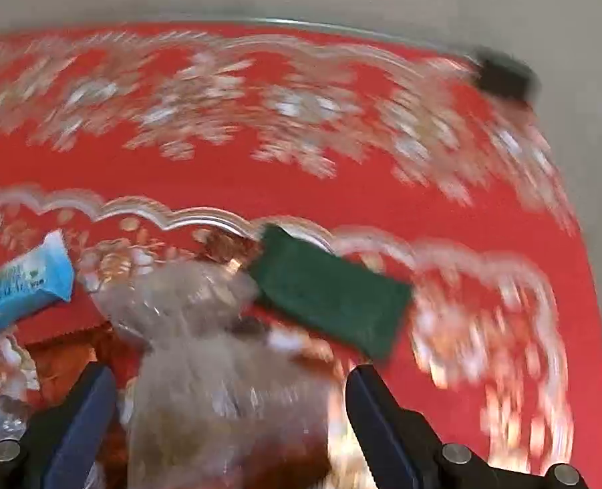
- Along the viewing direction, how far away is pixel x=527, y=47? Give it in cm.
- 43.4 centimetres.
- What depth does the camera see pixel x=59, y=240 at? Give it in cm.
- 21.4 centimetres.
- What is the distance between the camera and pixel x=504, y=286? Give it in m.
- 0.242 metres.
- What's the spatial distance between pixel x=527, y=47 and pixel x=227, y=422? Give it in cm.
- 54.7 centimetres.
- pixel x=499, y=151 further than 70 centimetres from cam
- No.
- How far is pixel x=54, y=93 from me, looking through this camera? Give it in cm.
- 34.2 centimetres.
